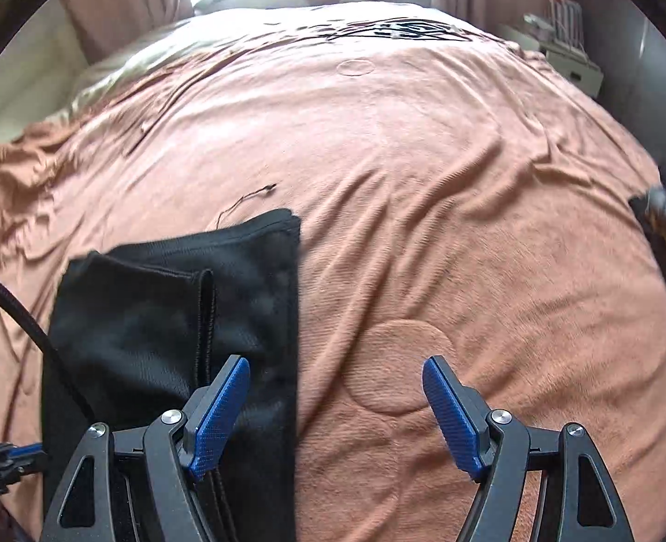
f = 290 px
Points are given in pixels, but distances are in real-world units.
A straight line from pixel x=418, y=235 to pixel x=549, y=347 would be 11.5 centimeters long.
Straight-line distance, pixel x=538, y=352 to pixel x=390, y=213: 13.7 centimeters.
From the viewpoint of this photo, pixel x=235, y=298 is 18.7 centimeters away.
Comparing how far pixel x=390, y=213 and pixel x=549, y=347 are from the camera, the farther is pixel x=390, y=213.
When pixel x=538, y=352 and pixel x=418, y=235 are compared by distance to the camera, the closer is pixel x=538, y=352.
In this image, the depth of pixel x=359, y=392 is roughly 15.5 centimeters.
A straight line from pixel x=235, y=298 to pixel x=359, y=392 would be 9.8 centimeters long.
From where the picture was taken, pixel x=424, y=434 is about 13.7 centimeters away.
